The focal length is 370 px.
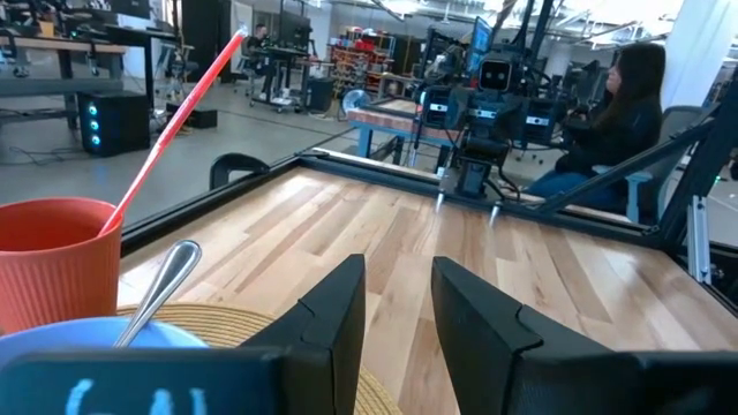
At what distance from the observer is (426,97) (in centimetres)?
57.4

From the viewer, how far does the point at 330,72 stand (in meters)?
4.700

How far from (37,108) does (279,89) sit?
97.81 inches

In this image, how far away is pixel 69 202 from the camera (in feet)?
0.886

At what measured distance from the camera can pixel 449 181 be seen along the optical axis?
2.582ft

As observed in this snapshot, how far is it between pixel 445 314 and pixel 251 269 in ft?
1.199

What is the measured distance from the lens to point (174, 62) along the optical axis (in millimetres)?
4242

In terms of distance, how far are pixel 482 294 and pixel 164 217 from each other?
1.589 ft

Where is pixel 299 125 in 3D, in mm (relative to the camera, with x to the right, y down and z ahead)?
(-1050, -1252, 5406)

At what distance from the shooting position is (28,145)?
329.0 cm

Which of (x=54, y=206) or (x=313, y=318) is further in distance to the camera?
(x=54, y=206)

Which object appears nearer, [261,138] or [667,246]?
[667,246]

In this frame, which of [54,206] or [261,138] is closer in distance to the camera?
[54,206]

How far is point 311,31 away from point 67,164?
9.772 ft

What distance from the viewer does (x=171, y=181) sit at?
303.5 centimetres

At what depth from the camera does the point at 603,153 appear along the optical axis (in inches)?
70.65

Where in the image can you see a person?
(616,110)

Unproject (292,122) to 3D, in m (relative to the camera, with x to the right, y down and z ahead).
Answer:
(-1.161, -1.297, 5.452)
